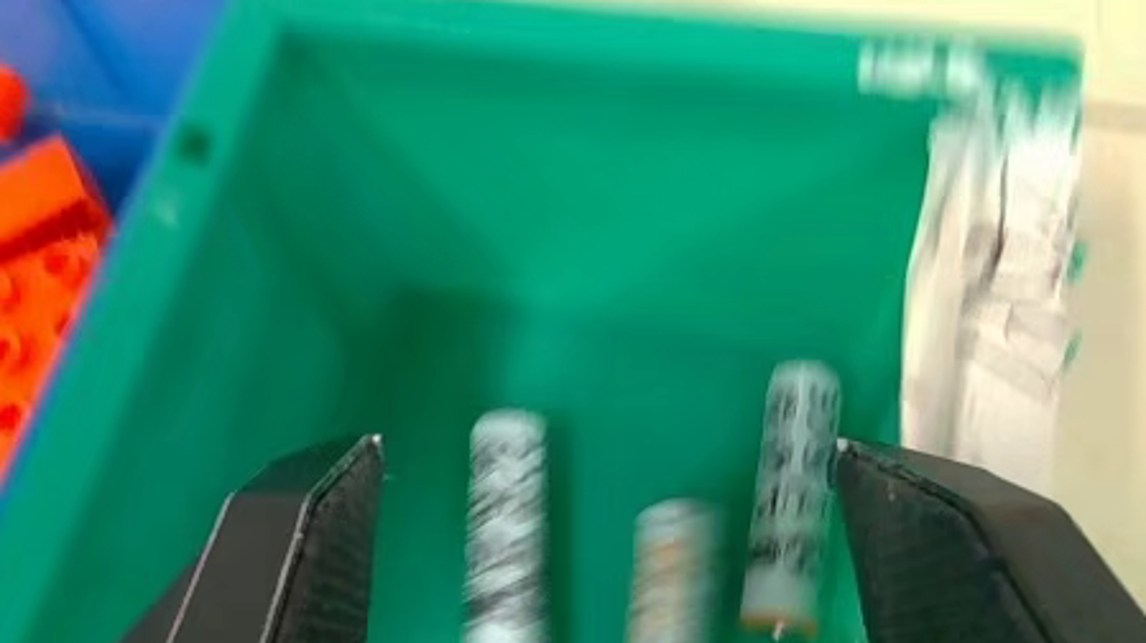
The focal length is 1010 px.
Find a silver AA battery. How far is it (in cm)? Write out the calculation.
Position in the image: (802, 401)
Edge pixels: (776, 636), (808, 362)
Size in the image = √((808 - 776)² + (636 - 362)²) = 276 px
Actual size ≈ 5.2 cm
Depth = focal length × actual size / size in the image = 1010 × 5.2 / 276 = 19.0 cm
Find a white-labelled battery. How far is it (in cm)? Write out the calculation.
Position in the image: (506, 598)
Edge pixels: (468, 548), (544, 548)
Size in the image = 544 - 468 = 76 px
Actual size ≈ 1.5 cm
Depth = focal length × actual size / size in the image = 1010 × 1.5 / 76 = 19.9 cm
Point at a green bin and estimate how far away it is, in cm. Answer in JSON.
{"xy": [427, 210], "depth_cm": 20.2}
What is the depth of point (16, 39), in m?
0.253
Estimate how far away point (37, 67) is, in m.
0.262
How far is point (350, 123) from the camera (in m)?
0.182
